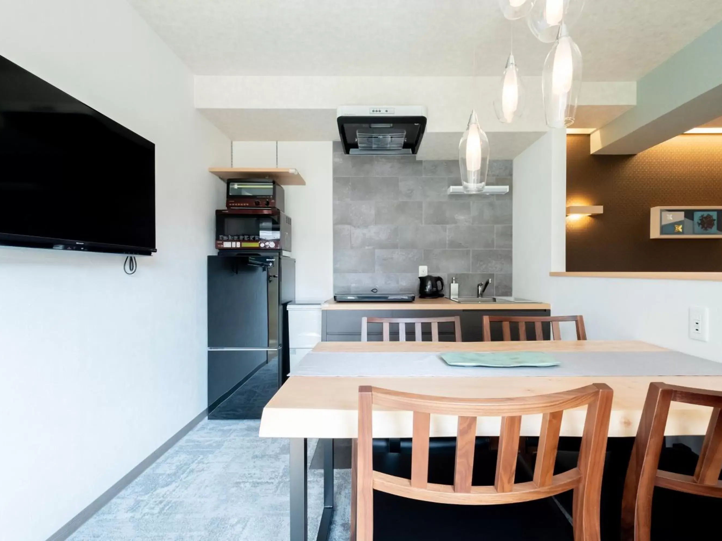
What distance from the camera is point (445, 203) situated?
3.65 metres

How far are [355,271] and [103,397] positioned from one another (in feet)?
7.28

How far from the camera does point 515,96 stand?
4.94ft

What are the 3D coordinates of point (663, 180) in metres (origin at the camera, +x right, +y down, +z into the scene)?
(2.73, -0.82, 3.49)

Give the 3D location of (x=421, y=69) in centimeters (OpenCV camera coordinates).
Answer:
(42, -138, 271)

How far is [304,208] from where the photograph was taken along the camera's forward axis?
367cm

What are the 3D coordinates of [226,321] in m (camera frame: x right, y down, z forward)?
(-1.02, 0.39, 3.04)

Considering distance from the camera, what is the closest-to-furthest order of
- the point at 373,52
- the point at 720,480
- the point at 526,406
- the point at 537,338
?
the point at 526,406 < the point at 720,480 < the point at 537,338 < the point at 373,52

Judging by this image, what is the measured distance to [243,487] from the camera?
2004 mm

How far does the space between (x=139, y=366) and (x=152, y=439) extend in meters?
0.46

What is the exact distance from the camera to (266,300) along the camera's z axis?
296cm

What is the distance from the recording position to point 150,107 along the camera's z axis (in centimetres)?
224

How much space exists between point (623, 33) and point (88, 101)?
9.13ft

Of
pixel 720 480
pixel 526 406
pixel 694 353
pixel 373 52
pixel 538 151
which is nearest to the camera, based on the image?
pixel 526 406

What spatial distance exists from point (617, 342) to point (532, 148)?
1.99 m

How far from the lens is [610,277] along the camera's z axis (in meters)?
2.19

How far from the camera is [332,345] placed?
1811 mm

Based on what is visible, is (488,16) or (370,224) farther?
(370,224)

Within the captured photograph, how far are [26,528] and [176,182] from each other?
184 cm

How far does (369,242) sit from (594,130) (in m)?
2.20

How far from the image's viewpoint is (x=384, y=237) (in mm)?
3671

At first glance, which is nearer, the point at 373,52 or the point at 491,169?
the point at 373,52

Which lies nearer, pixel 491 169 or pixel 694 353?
pixel 694 353
